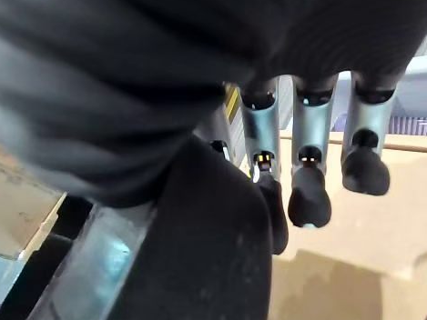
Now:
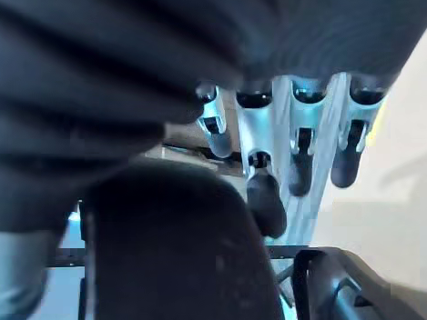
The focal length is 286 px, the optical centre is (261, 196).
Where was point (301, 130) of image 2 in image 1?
moved
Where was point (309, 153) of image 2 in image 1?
moved
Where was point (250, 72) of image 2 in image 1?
on the gripper
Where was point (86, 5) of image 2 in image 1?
on the gripper
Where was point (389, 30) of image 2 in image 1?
on the gripper
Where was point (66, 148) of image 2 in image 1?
on the gripper
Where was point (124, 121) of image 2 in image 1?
on the gripper
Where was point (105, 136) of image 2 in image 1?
on the gripper
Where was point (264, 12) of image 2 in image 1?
on the gripper
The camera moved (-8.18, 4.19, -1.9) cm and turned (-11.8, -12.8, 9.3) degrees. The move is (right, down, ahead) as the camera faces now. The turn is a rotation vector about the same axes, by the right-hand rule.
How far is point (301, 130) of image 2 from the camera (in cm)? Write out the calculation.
Same point in image 1: it moved, so can't triangulate
Depth by eye ≈ 12.8 cm
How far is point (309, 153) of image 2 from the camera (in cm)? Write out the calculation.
Same point in image 1: it moved, so can't triangulate
Depth by eye ≈ 14.4 cm
